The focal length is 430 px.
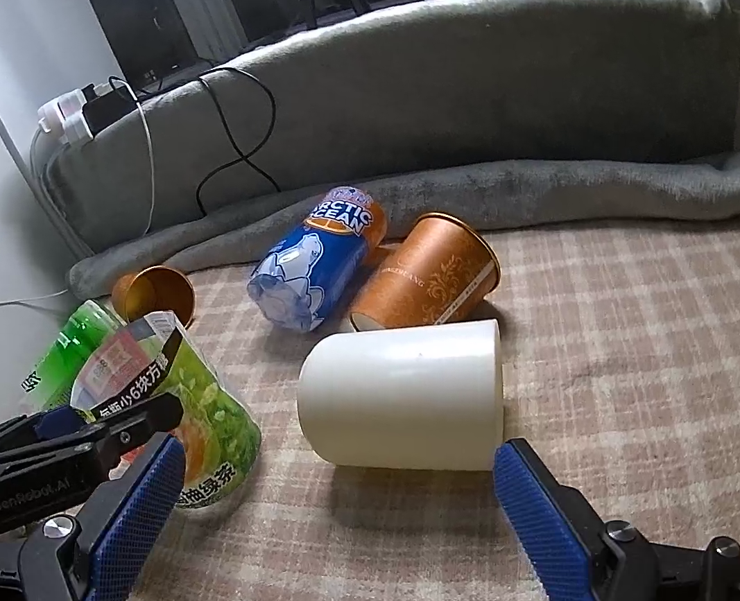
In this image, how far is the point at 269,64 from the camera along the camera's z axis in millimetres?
346

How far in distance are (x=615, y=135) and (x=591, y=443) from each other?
286mm

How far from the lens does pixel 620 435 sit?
194 millimetres

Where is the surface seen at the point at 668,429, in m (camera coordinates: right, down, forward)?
(0.166, 0.067, 0.185)

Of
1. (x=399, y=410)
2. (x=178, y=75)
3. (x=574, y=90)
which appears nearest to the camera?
(x=399, y=410)

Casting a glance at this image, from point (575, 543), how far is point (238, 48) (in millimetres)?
1272

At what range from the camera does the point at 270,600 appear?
0.174 meters

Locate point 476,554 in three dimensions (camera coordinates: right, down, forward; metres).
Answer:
(0.052, 0.117, 0.171)

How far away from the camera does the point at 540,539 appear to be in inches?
3.12

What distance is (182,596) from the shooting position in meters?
0.181

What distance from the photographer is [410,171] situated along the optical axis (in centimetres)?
39.7

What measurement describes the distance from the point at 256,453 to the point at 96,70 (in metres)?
0.757

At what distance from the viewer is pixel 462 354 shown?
179 millimetres

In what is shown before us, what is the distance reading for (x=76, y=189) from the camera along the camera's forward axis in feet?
1.534

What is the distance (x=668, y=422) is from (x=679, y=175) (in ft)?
0.737

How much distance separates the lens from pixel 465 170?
358 millimetres

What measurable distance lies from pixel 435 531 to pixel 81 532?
0.548 feet

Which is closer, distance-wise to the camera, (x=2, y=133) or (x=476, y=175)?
(x=476, y=175)

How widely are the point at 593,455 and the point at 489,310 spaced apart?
0.132 meters

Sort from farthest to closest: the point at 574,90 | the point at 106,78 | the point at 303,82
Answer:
the point at 106,78
the point at 303,82
the point at 574,90

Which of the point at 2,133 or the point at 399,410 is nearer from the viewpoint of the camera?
the point at 399,410

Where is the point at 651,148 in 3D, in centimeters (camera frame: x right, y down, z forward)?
(27.1, -14.8, 32.6)

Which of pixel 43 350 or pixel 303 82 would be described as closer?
pixel 303 82
